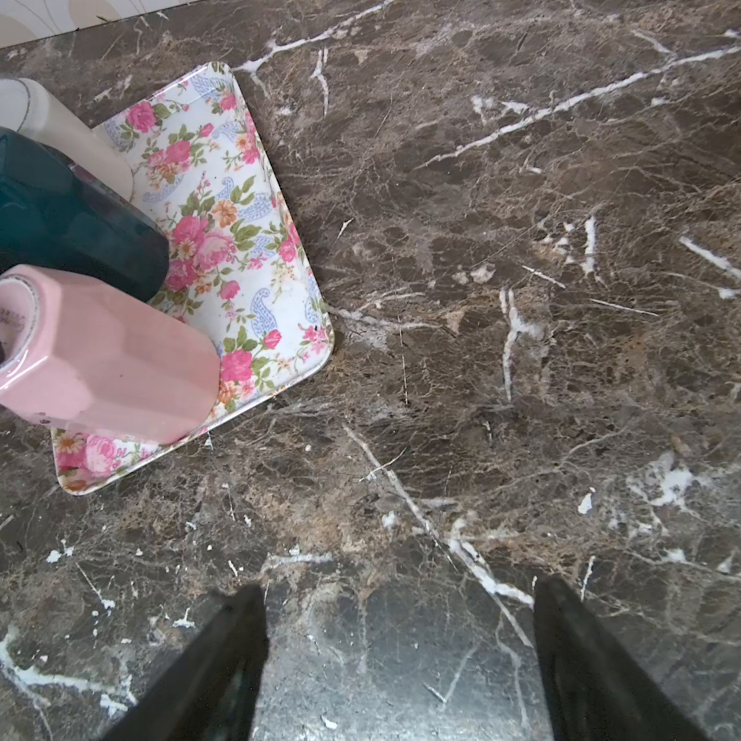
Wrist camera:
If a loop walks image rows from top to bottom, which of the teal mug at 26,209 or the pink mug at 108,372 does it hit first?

the teal mug

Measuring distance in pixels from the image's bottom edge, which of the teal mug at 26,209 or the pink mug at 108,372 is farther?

the teal mug

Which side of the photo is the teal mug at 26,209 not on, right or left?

right

